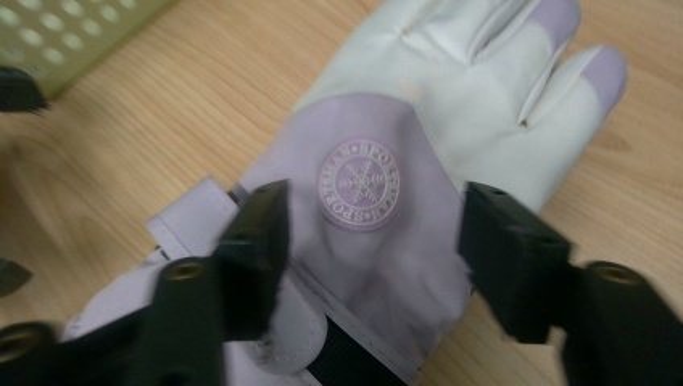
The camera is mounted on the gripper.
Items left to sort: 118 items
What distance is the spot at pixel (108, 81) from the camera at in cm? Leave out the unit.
24.1
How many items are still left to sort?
There are 118 items left to sort.
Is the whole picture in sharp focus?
No, the picture is somewhat soft, and the parts closest to the camera are especially blurry.
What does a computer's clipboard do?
It temporarily holds copied or cut content so it can be pasted somewhere else.
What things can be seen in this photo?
A white and purple glove, dark gripper jaws, a greenish perforated plastic item and a wood-grain surface
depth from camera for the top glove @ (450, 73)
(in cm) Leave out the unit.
12.7
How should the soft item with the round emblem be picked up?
Pinch a fold of fabric and lift
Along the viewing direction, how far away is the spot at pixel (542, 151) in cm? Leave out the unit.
11.8
